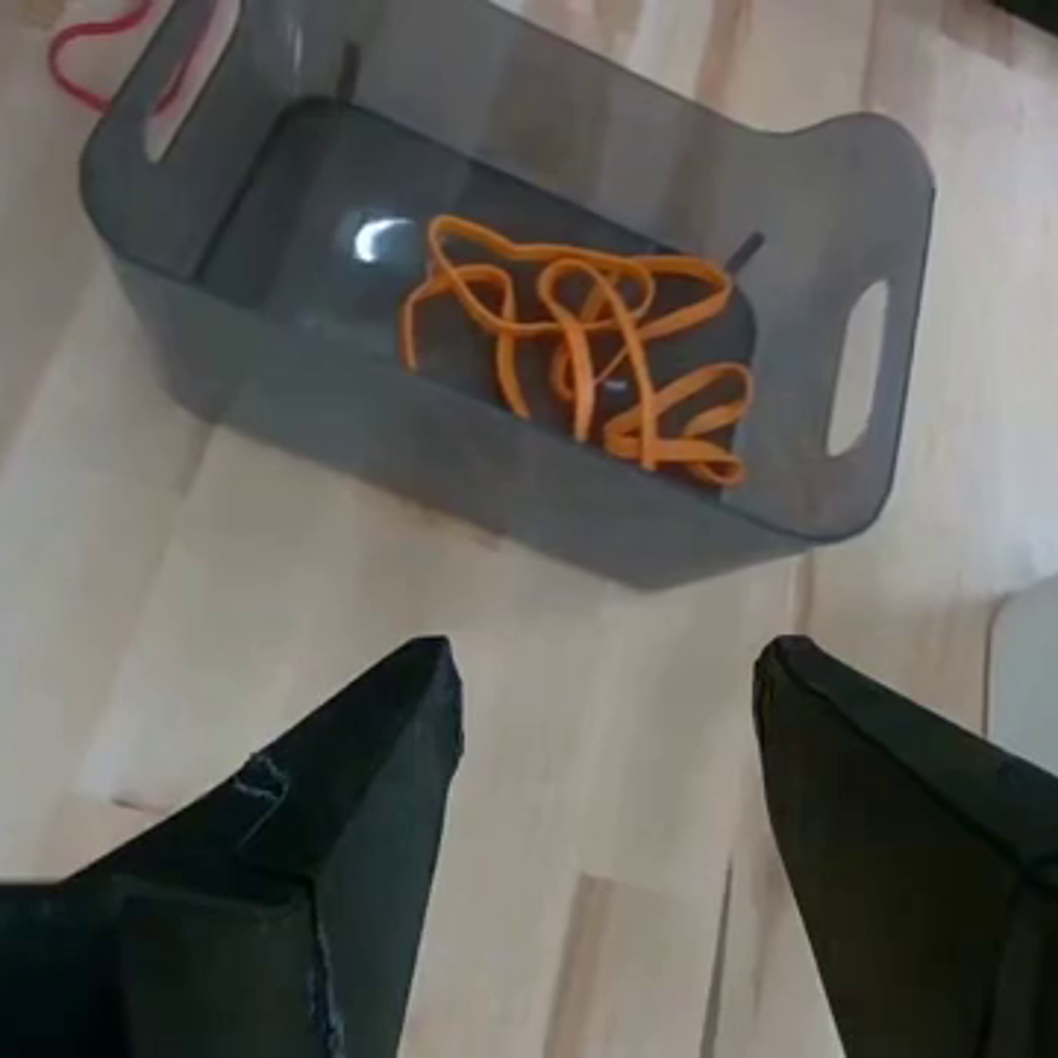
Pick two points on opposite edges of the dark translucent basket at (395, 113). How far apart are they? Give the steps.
Real size: about 19.6 cm
Edges: (87, 154), (902, 393)
Size in the image = sqrt((902 - 87)^2 + (393 - 154)^2) = 849 px
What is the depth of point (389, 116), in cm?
31.5
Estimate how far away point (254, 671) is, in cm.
25.1
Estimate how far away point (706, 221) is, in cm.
32.3
